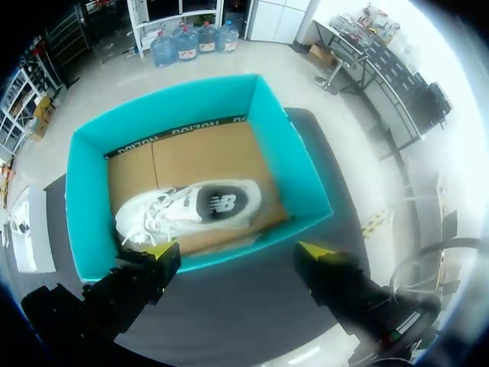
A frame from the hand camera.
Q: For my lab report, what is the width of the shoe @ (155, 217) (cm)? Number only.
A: 7.1
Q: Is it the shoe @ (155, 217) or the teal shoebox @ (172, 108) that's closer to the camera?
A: shoe
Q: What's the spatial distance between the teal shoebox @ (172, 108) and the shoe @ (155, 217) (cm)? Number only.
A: 21.1
